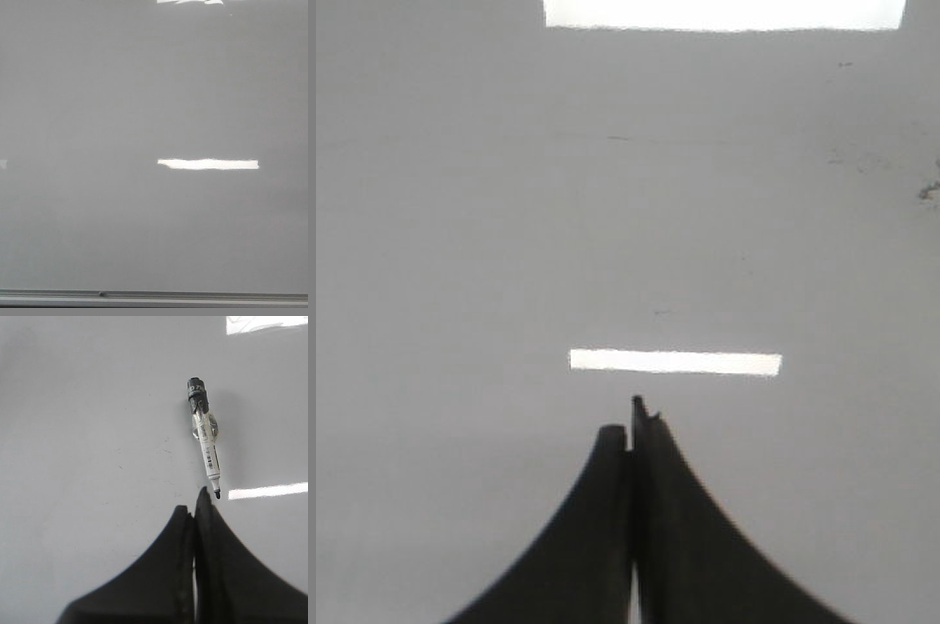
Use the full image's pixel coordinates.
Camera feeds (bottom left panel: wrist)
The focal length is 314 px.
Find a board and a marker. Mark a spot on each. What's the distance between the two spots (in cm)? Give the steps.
Board: pixel (86, 412), depth ≈ 37.4 cm
Marker: pixel (209, 447), depth ≈ 34.2 cm
Gap in the image plane ≈ 14.9 cm
Depth gap = 37.4 - 34.2 = 3.2 cm
Distance = √(gap in the image plane² + depth gap²) = √(14.9² + 3.2²) = 15.2 cm
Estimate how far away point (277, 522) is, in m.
0.348
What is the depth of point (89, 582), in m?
0.340
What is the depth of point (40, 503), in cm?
35.3
